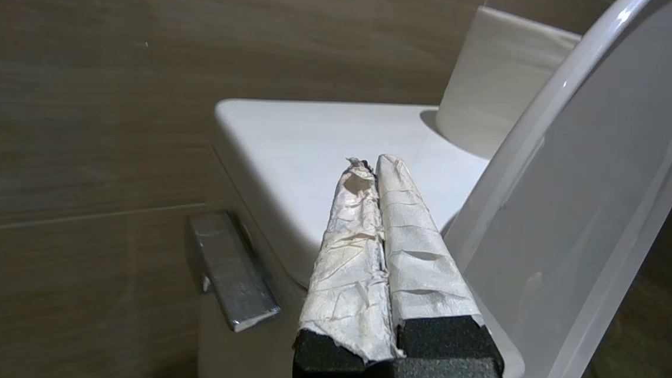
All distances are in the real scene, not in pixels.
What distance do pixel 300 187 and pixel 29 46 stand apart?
0.950 feet

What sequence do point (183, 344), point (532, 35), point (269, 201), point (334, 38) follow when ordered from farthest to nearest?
point (183, 344) → point (334, 38) → point (532, 35) → point (269, 201)

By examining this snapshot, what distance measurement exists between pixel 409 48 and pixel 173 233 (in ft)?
1.290

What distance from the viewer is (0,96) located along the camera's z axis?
32.4 cm

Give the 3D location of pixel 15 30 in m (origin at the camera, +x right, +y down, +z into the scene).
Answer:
(-0.260, -0.128, 0.309)

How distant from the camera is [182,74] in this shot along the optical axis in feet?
1.282

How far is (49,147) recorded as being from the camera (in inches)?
14.21

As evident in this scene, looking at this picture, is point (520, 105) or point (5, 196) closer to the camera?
point (520, 105)

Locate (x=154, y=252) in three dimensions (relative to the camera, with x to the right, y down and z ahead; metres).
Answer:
(-0.226, 0.079, 0.474)

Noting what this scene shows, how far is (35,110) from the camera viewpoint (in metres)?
0.341

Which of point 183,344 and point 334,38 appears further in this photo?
point 183,344

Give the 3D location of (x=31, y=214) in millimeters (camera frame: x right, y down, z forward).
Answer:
(-305, 25, 380)

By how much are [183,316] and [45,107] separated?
33.6 cm

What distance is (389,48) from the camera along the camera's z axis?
1.644 feet

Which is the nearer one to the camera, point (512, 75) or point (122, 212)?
point (512, 75)

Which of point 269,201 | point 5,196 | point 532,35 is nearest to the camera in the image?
point 269,201

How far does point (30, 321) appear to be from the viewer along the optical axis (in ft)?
1.447

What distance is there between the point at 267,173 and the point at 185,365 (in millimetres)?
537

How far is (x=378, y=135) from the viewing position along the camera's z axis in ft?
0.931

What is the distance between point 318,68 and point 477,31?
22.1cm

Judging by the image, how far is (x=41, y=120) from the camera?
0.347 m

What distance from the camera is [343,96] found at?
50.2 centimetres

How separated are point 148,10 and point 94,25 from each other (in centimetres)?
4.7
